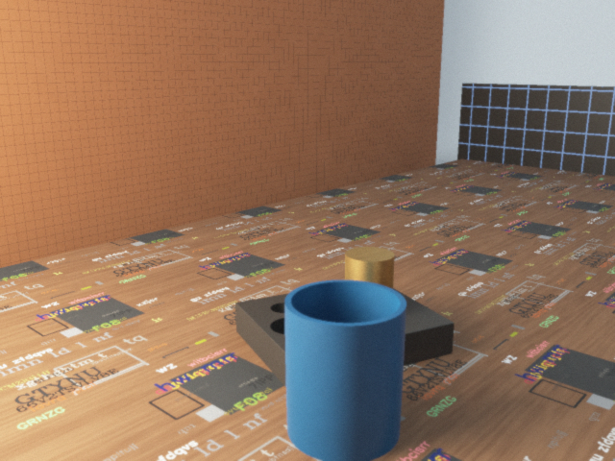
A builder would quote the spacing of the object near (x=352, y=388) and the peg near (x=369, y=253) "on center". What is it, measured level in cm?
About 14 cm.

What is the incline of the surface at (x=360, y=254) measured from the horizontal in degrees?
About 0 deg.

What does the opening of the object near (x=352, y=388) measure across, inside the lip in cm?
About 7 cm.

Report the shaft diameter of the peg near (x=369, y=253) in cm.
About 4 cm.

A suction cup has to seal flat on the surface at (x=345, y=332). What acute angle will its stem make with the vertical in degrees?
About 90 deg.

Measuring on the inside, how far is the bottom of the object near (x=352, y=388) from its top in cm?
About 8 cm.

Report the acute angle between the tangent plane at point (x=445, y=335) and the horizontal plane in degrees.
About 90 deg.

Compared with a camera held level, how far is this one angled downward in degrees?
About 16 deg.

